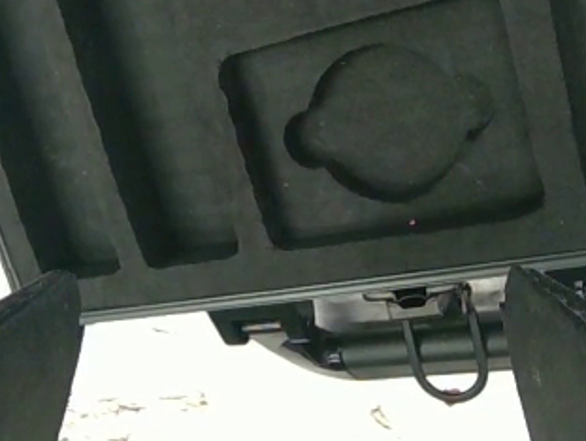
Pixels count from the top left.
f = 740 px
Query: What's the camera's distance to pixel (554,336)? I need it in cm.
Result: 11.6 cm
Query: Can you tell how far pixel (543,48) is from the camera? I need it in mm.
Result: 199 mm
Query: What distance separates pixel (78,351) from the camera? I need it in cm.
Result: 15.0 cm
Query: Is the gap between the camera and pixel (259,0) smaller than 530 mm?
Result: yep
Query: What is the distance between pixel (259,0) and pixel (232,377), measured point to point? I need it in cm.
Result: 18.7 cm
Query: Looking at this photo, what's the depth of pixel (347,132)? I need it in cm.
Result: 24.8 cm
